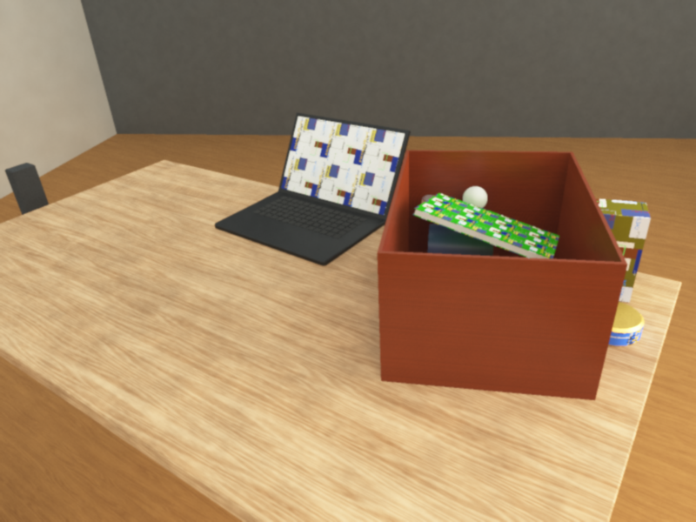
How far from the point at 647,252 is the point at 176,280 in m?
2.351

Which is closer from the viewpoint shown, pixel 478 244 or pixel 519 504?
pixel 519 504

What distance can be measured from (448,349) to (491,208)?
1.321ft

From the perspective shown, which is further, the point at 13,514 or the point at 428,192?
the point at 13,514

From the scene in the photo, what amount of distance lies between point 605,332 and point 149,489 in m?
1.417

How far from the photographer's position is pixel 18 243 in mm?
1280

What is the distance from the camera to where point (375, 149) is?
127.9 cm

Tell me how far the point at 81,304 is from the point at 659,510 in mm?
1528

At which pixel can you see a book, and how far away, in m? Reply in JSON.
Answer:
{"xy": [488, 226], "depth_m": 0.856}

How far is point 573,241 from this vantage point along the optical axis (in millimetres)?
918

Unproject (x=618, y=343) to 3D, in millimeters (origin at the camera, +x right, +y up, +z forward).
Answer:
(418, -127, 845)

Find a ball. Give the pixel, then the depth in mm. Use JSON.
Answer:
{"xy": [475, 197], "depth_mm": 954}

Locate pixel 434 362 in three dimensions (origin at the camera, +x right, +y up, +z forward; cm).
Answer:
(12.3, -14.4, 77.7)

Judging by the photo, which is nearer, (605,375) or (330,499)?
(330,499)

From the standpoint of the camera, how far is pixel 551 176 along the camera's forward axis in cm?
101.0

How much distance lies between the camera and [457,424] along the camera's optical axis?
733 millimetres

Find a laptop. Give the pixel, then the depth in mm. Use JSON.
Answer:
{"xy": [326, 190], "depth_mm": 1352}

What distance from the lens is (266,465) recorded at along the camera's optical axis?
69.2cm

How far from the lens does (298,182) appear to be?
1401 mm

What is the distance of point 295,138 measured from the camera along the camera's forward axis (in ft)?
4.638
